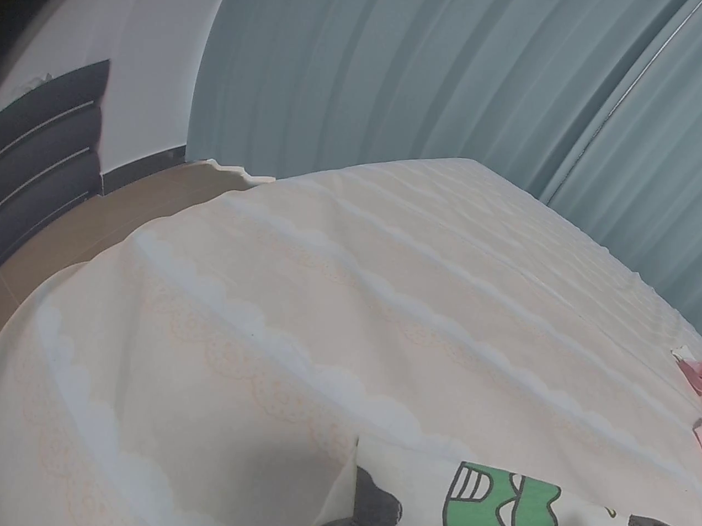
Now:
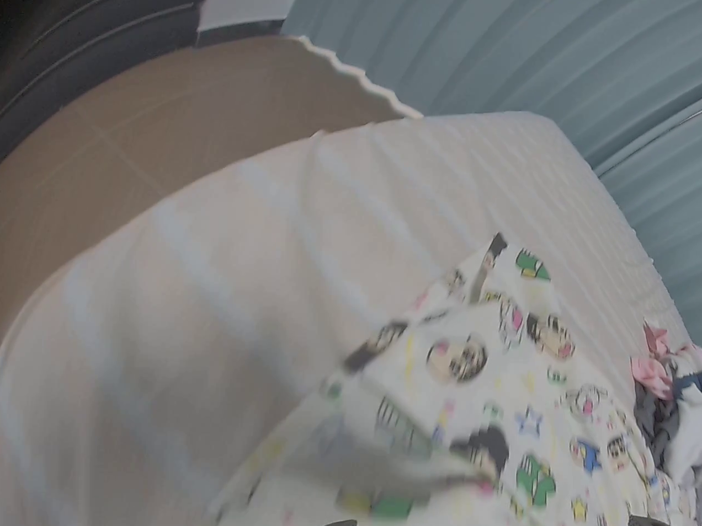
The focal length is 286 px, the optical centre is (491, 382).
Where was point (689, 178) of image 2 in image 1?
[640, 171]
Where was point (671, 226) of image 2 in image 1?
[641, 229]
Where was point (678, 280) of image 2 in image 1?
[668, 284]
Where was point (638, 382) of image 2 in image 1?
out of view
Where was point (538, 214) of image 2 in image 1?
[478, 261]
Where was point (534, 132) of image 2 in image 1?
[452, 170]
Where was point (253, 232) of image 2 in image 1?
out of view
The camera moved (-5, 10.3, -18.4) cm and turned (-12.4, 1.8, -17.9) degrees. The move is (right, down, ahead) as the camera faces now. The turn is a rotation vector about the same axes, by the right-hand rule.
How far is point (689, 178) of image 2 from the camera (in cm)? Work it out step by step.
Same point in image 1: (640, 171)
Lens distortion: too large to triangulate
Depth by eye: about 83.0 cm
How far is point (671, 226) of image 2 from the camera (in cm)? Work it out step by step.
Same point in image 1: (641, 229)
Lens distortion: too large to triangulate
Depth by eye: about 101.1 cm
